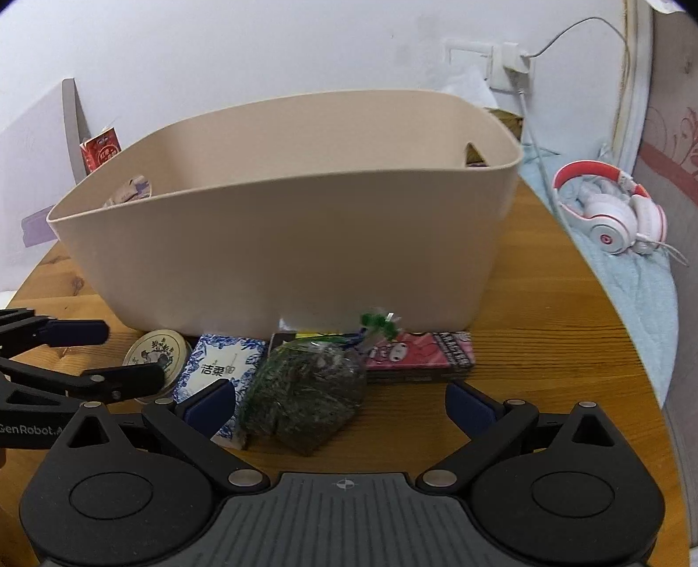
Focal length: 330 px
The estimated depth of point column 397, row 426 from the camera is 160 mm.
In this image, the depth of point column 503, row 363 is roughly 182 mm.
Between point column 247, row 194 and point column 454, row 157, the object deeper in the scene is point column 454, row 157.
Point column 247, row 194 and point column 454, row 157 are 203 mm apart.
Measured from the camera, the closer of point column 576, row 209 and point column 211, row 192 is point column 211, row 192.
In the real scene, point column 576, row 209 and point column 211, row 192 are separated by 502 mm, point to point.
